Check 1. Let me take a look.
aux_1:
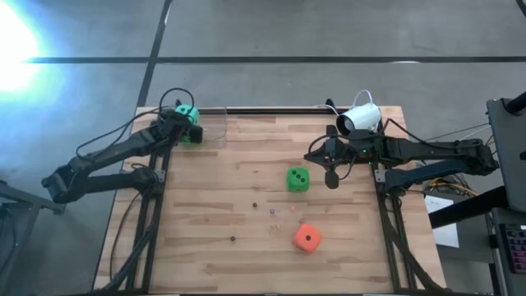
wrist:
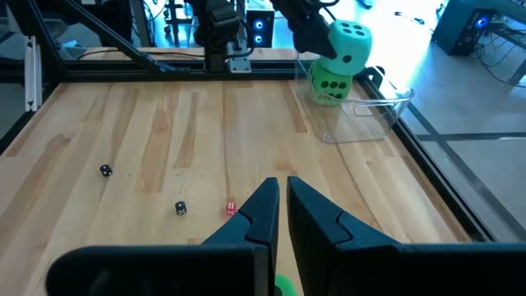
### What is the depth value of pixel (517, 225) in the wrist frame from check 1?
138.7 cm

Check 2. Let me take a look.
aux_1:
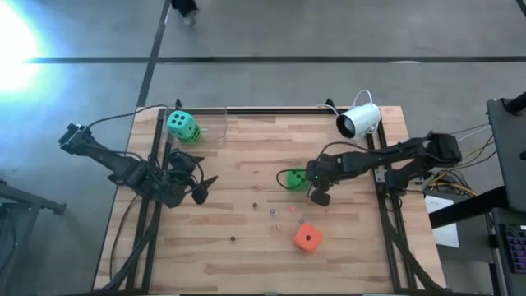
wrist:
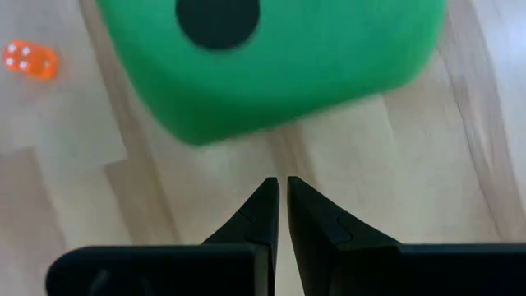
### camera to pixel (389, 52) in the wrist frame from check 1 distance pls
295.9 cm

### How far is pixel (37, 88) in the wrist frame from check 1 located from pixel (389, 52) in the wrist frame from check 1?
319.8 cm

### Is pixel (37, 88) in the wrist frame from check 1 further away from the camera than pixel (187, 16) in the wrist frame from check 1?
No

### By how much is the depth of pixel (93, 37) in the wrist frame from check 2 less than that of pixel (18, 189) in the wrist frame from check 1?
26.5 cm

